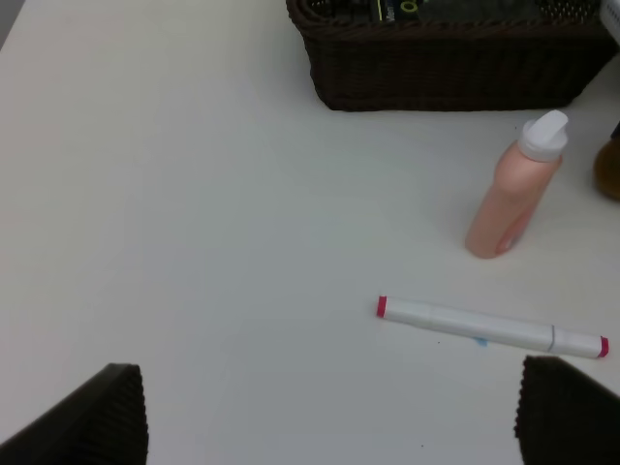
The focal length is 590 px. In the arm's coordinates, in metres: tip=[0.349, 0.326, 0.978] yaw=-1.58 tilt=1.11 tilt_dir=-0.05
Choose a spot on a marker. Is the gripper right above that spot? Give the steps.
Marker: at (489, 327)
Spot straight below the gripper: below the picture
Error right in the picture ≈ 0.138 m
Error up in the picture ≈ 0.155 m
Picture right, in the arm's axes = (cos(yaw), sin(yaw)) = (cos(-1.58), sin(-1.58)) = (-0.009, -1.000)
Picture up, in the arm's axes = (-sin(yaw), cos(yaw)) = (1.000, -0.009)
Move = error right × picture right + error up × picture up = 0.138 × (-0.009, -1.000) + 0.155 × (1.000, -0.009) = (0.154, -0.139) m
New position = tip + move = (0.349, 0.326) + (0.154, -0.139) = (0.503, 0.187) m
Distance to move = √(0.154² + (-0.139)²) = 0.207 m
Lined up (within 0.02 m)? 0.207 ≥ 0.02, so no
